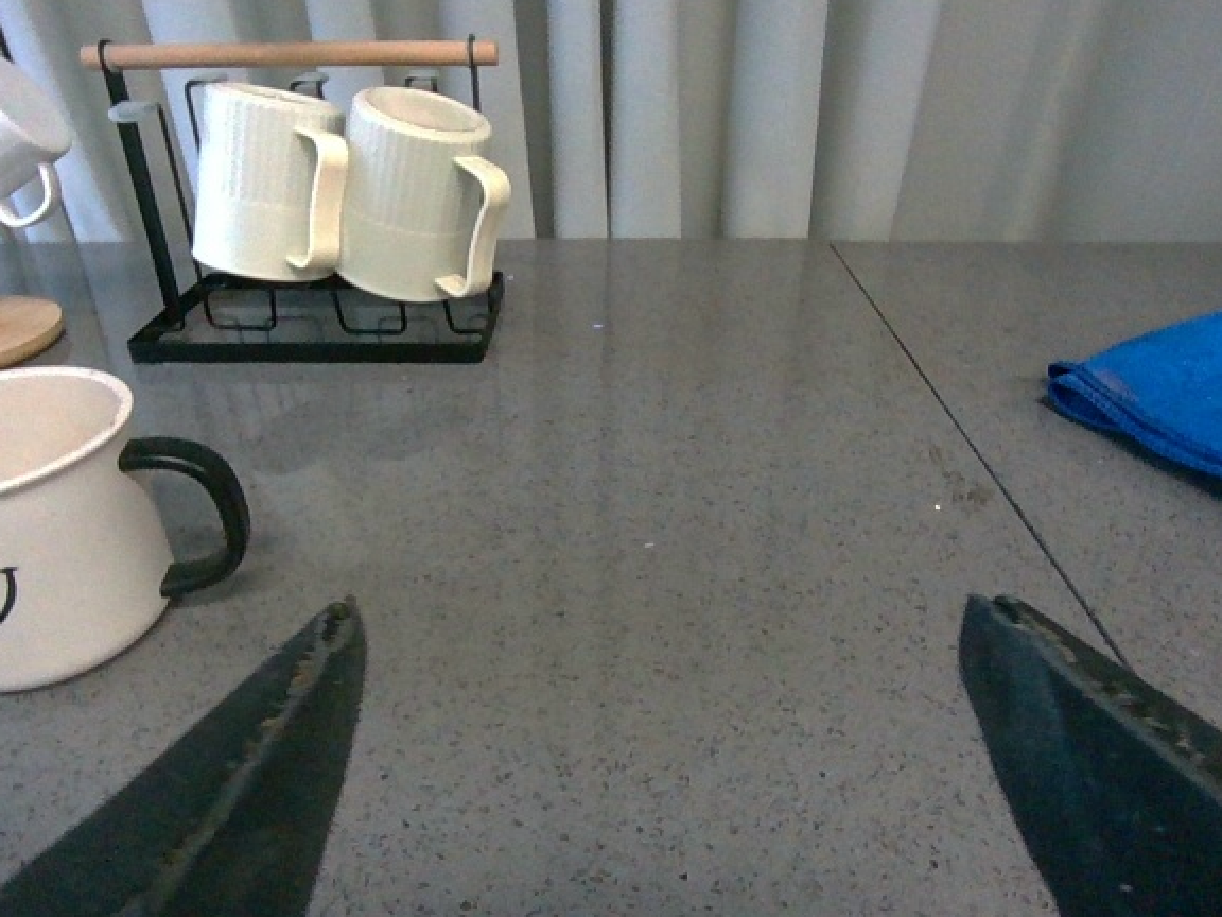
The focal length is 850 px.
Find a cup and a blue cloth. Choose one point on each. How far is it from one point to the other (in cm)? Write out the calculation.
Cup: at (15, 525), depth ≈ 25.7 cm
Blue cloth: at (1161, 398), depth ≈ 41.9 cm
Offset in the image plane ≈ 46.9 cm
Depth offset = 41.9 − 25.7 = 16.2 cm
Total distance = √(offset in the image plane² + depth offset²) = √(46.9² + 16.2²) = 49.6 cm
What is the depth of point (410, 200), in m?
0.434
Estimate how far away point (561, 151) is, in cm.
69.3
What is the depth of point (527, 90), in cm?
67.9
